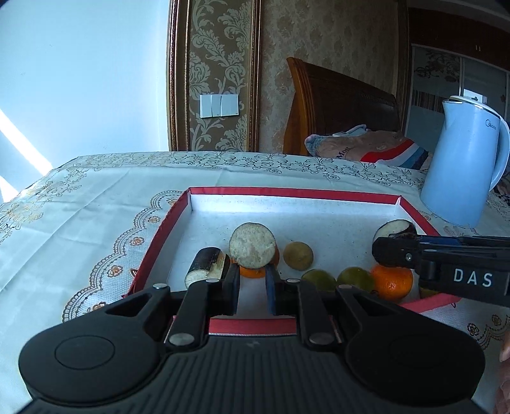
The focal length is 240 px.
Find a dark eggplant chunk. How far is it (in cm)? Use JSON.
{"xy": [253, 245], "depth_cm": 15.6}
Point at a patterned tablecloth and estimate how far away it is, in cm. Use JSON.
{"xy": [95, 203], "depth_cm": 33.2}
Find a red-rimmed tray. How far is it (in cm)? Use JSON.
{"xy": [287, 191], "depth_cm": 31.6}
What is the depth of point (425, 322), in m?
0.056
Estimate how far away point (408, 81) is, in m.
2.352
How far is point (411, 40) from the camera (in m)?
2.203
